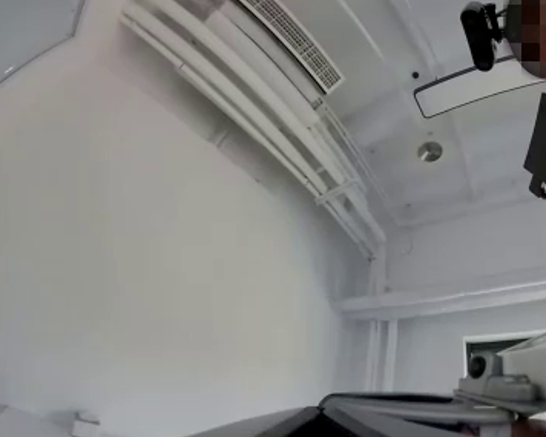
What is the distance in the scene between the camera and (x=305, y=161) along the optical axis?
193.9cm

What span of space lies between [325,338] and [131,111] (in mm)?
2372

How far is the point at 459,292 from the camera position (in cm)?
134.5

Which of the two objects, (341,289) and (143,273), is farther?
(341,289)

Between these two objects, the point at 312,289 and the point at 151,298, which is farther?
the point at 312,289

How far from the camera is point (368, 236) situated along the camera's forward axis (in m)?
2.329

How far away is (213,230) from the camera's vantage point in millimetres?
1604

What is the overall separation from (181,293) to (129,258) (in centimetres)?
35.4

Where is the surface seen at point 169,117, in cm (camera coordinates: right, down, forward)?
(-75.5, -75.9, 170.3)

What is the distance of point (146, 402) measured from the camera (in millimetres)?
920

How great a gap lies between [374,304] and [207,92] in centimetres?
210.6

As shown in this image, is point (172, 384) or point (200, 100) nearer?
point (172, 384)

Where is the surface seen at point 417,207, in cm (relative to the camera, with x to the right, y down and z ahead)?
(166.4, -20.3, 243.5)

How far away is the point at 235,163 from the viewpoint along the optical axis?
1.949m

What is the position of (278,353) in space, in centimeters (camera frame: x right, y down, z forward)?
(1.4, 99.4, 152.8)

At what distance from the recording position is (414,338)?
1643 millimetres

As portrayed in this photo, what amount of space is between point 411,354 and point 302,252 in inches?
54.89

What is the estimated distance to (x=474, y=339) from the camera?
1.299 metres

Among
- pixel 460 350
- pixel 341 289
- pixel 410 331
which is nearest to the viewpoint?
pixel 460 350

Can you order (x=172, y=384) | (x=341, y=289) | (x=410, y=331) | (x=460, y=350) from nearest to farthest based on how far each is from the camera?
(x=172, y=384), (x=460, y=350), (x=410, y=331), (x=341, y=289)

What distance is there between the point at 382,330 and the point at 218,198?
1.867m

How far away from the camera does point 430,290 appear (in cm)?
150.4

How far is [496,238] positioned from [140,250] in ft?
9.483
